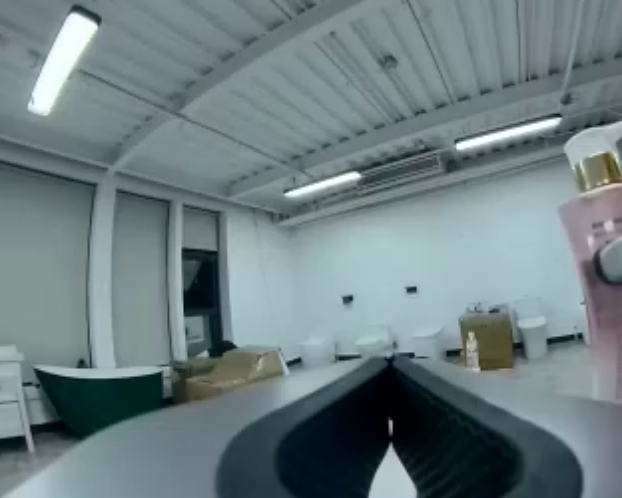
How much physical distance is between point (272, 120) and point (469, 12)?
6.672ft

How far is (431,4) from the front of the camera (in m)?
1.560

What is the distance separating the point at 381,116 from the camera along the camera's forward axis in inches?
119.61

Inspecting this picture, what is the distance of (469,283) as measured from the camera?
11.718 feet

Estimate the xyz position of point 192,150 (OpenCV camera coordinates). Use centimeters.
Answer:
(-131.9, -103.8, 317.7)

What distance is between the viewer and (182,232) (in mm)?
4242

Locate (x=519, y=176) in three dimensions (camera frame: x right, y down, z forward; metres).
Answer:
(2.717, -0.931, 3.265)

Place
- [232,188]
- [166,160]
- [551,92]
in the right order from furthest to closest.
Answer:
[232,188] → [166,160] → [551,92]

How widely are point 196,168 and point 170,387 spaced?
8.166ft

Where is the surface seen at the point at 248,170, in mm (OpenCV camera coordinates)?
(-848, -1021, 3940)

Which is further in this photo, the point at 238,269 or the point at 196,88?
the point at 238,269

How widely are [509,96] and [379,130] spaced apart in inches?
59.56

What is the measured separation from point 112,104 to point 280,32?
156.2 cm

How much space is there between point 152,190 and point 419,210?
3596mm

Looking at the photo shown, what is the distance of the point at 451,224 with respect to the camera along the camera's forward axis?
3.764 meters

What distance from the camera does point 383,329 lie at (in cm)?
411.4

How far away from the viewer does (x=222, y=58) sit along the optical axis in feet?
6.522

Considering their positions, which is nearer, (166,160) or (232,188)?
(166,160)

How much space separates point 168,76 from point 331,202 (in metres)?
2.980

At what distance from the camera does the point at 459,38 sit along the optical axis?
6.160ft

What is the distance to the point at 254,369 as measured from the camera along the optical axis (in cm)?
270.3

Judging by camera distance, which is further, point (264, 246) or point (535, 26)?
point (264, 246)

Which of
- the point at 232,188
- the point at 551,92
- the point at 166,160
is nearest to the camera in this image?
the point at 551,92
